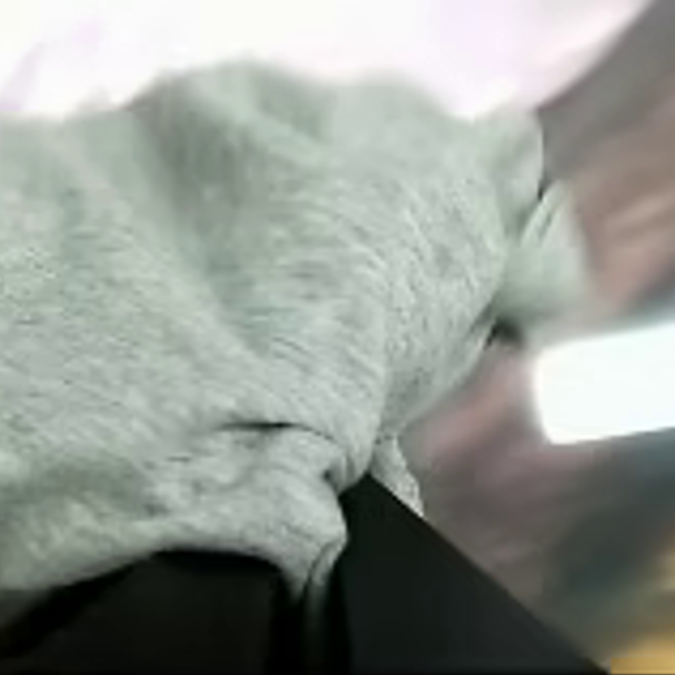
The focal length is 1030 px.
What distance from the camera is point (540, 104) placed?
10.76 inches

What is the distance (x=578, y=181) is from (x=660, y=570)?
100mm

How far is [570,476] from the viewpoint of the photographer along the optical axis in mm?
255

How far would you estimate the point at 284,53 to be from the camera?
0.911 feet

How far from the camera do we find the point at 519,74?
275 mm

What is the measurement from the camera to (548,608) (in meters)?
0.248

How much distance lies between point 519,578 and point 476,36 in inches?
5.61

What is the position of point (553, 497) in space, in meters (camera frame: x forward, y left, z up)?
(0.254, -0.053, -0.039)

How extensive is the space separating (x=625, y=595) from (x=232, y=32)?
17.8 cm

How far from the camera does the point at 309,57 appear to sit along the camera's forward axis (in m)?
0.277

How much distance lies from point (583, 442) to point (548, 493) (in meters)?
0.015

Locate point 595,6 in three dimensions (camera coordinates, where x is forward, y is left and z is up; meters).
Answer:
(0.278, -0.069, 0.089)

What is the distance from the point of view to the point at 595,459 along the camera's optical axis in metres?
0.256

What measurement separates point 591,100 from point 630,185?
0.025m

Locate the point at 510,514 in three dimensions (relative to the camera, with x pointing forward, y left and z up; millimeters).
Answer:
(254, -42, -44)

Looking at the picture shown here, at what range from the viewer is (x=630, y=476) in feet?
0.835

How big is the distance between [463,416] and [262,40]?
0.115 metres

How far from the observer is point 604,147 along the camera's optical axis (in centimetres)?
27.0
